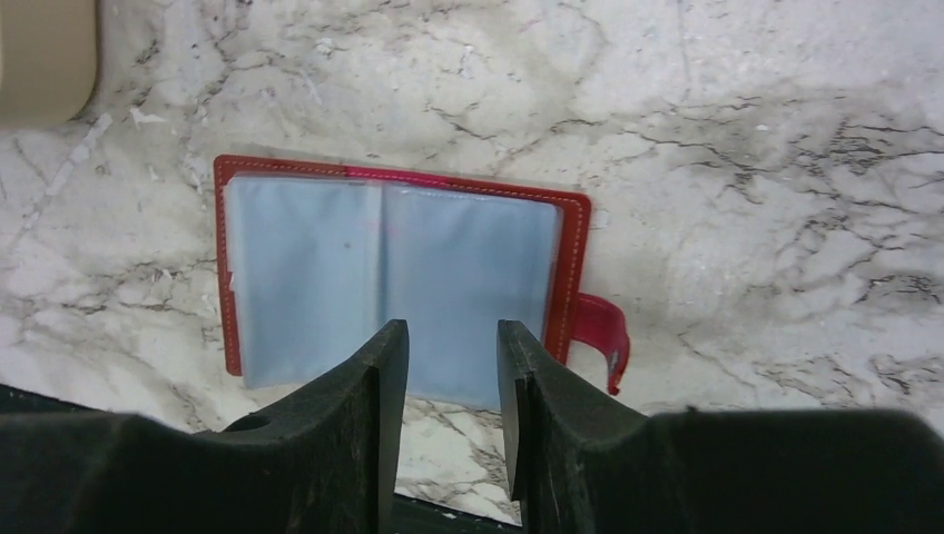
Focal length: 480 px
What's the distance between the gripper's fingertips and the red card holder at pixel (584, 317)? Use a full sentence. From the end effector fingertips to the red card holder it is 7.4cm.
